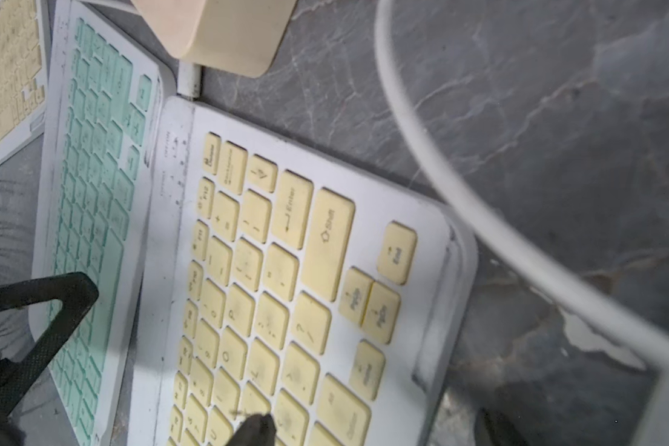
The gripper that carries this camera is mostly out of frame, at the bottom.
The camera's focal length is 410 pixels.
Can you confirm the larger yellow-keyed keyboard at pixel (x=324, y=266) lies to the right of the end effector?
Nope
What's the fingertip-to-target distance if the target is the green-keyed keyboard at pixel (x=111, y=100)? Reply in plain English.
Estimated at 20.4 centimeters.
The larger yellow-keyed keyboard at pixel (x=324, y=266) is how far from the camera? Reply in plain English.
Estimated at 12.0 centimeters.
Measure how far the larger yellow-keyed keyboard at pixel (x=324, y=266) sits above or below the gripper's centerline in the wrist view. Reply in plain English.
That's 1.8 centimeters up, gripper frame.
